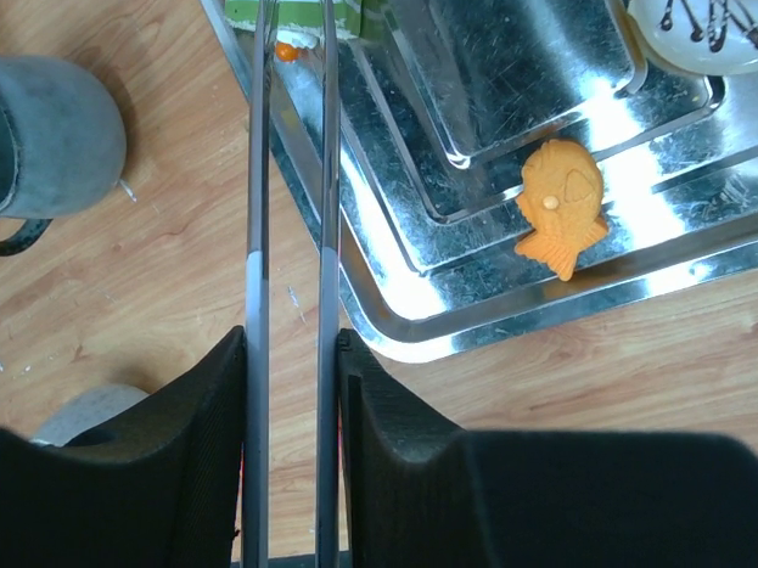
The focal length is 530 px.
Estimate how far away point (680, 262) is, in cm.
22.4
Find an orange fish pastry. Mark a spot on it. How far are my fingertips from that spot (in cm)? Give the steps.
Where the fingertips would meet: pixel (296, 342), depth ≈ 14.9 cm
Orange fish pastry: pixel (560, 197), depth ≈ 22.9 cm
Ahead = object depth − fingertip depth = 22.9 − 14.9 = 8.0 cm
Right of the fingertips ≈ 11.3 cm
Down from the fingertips ≈ -5.3 cm
Total distance = √(ahead² + right² + down²) = √(8.0² + 11.3² + (-5.3)²) = 14.8 cm
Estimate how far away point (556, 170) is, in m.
0.23
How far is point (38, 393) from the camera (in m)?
0.47
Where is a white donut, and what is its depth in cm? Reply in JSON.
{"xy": [725, 29], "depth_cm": 17.9}
